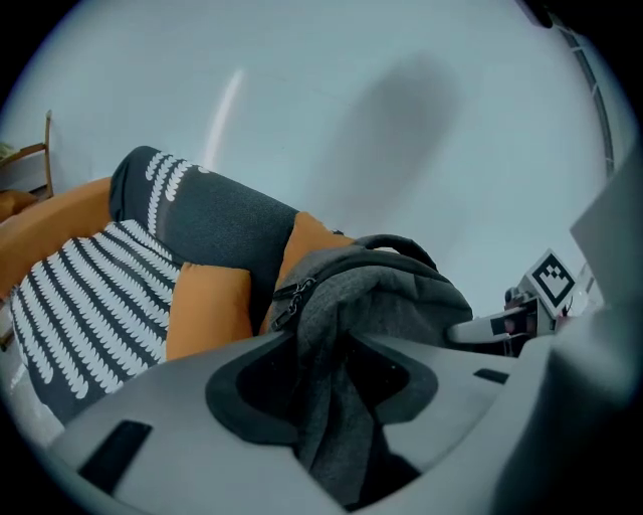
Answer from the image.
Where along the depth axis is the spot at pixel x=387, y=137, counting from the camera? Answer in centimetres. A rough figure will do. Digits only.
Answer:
30
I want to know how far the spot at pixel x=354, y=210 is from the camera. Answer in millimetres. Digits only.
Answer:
399
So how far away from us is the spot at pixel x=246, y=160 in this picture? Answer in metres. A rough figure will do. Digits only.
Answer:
0.35
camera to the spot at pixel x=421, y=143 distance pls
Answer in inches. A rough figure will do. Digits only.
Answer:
12
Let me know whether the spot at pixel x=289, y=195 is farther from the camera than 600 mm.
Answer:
nope
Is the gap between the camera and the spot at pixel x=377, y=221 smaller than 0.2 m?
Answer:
nope
